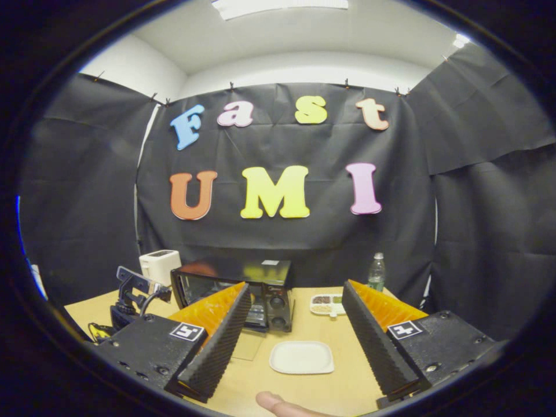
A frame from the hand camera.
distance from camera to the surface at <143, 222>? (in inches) approximately 39.5 inches
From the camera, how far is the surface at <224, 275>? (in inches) approximately 18.0 inches
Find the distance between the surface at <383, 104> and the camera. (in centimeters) approximately 95.1 centimeters
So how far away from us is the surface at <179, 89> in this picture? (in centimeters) approximately 129.7 centimeters
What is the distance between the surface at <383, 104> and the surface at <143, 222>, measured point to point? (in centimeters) approximately 187.4 centimeters
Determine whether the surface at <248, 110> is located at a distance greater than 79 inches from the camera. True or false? false
